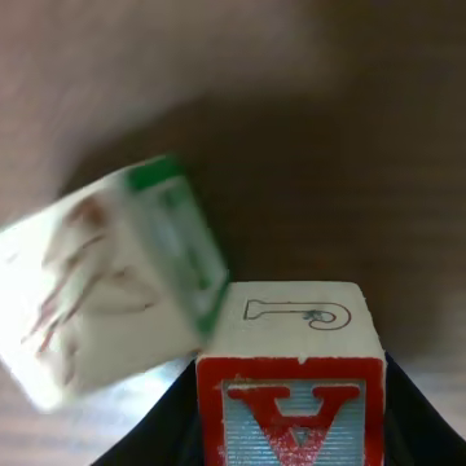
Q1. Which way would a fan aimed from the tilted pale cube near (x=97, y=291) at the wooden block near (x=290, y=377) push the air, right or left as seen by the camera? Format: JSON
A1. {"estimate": "right"}

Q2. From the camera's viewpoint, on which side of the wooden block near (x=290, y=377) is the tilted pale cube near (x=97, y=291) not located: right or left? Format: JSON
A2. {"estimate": "right"}

